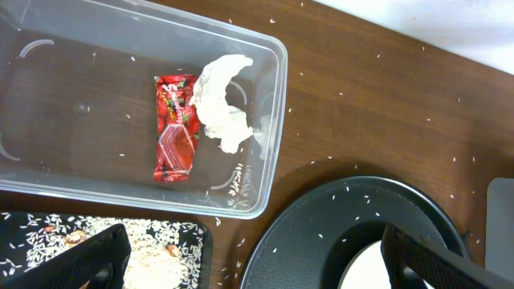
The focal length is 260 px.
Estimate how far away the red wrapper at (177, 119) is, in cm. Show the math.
Real size ≈ 13.2 cm
Endpoints: (176, 180), (178, 75)
Apparent size = √((178 − 176)² + (180 − 75)²) = 105 px
Distance = focal length × real size ÷ apparent size = 260 × 13.2 ÷ 105 = 32.7 cm
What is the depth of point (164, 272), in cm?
30.5
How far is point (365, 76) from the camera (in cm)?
41.0
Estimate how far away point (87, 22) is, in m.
0.286
